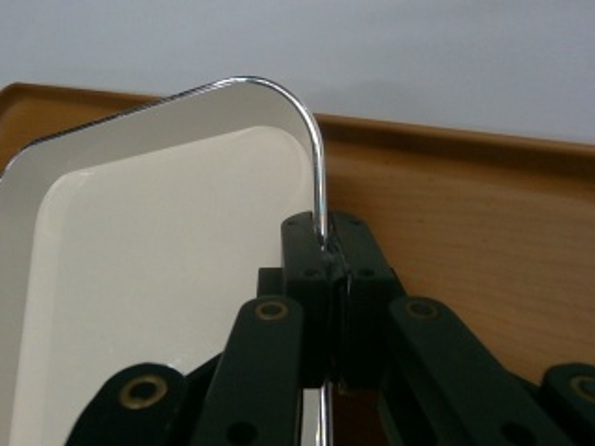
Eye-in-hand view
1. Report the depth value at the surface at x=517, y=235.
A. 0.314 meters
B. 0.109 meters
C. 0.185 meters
B
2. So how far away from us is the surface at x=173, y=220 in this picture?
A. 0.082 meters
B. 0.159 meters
B
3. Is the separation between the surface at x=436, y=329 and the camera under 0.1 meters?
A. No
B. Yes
B
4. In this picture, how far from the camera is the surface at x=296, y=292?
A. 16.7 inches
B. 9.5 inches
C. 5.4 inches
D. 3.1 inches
D
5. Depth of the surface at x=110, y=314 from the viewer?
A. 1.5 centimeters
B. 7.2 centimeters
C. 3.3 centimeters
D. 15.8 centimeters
D
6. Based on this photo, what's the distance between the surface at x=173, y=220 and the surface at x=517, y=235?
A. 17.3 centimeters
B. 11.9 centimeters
B
